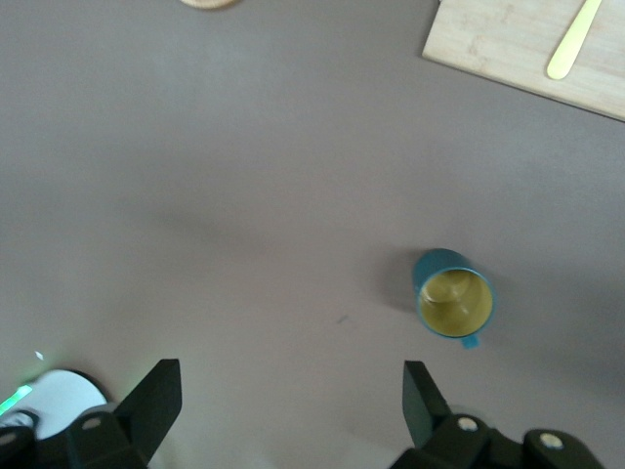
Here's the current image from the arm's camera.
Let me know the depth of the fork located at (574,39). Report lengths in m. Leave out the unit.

0.399

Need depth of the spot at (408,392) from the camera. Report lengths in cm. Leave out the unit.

14.1

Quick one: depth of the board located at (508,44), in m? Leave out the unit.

0.415

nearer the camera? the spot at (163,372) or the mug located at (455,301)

spot at (163,372)

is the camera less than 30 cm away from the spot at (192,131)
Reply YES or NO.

NO

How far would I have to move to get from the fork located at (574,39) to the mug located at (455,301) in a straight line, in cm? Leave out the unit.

31.8

